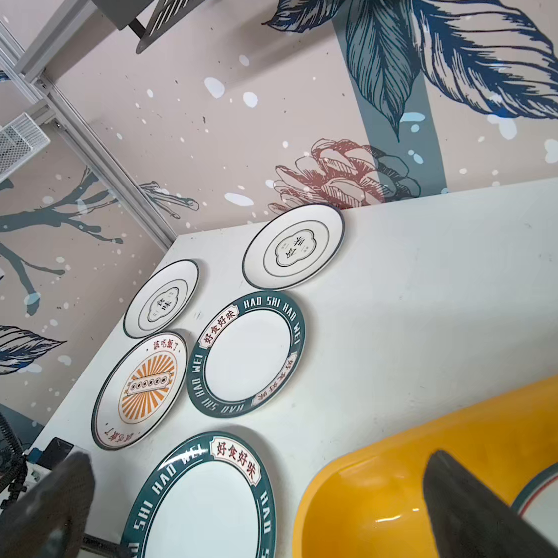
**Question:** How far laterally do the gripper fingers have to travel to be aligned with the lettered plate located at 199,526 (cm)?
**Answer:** Roughly 6.2 centimetres left for the lettered plate located at 199,526.

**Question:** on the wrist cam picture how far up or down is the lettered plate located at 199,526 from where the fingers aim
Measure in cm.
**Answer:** Roughly 27.7 centimetres down.

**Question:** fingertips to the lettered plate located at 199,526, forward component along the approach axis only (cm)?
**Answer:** 13.7 centimetres or so.

